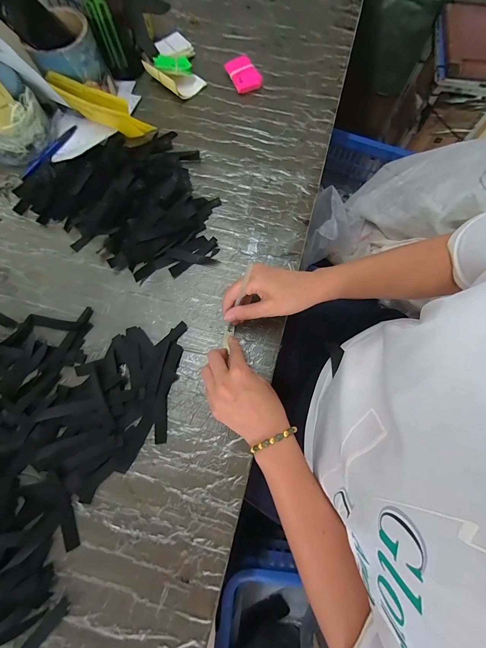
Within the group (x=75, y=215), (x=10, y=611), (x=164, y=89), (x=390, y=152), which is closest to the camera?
(x=10, y=611)

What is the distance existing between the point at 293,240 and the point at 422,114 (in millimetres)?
928

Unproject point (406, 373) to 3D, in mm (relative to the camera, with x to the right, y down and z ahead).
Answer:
(135, 40, 232)

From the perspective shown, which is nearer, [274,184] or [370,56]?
[274,184]

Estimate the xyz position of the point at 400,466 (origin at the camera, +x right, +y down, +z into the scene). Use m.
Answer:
(0.108, 0.098, 0.194)

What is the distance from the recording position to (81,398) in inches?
14.65

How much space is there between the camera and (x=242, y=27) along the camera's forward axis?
0.575 metres

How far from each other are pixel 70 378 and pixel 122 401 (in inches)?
3.54

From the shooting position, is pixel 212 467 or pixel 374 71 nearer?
pixel 212 467

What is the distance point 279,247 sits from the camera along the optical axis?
44.6 centimetres

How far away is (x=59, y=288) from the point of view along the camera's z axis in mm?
433

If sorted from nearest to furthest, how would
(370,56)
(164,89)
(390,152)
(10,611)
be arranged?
(10,611)
(164,89)
(390,152)
(370,56)

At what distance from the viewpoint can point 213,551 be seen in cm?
33.5

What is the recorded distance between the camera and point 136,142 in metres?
0.499

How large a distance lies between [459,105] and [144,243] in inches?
45.11

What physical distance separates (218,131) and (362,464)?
0.566 meters

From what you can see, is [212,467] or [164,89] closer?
[212,467]

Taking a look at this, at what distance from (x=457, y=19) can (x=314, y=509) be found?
150.8 centimetres

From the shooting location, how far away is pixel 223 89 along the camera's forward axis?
0.542 m

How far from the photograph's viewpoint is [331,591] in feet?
0.903

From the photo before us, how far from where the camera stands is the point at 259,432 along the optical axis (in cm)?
31.9

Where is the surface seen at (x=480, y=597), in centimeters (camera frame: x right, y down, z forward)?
(11.3, 13.0, 13.4)

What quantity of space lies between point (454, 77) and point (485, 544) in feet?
4.021
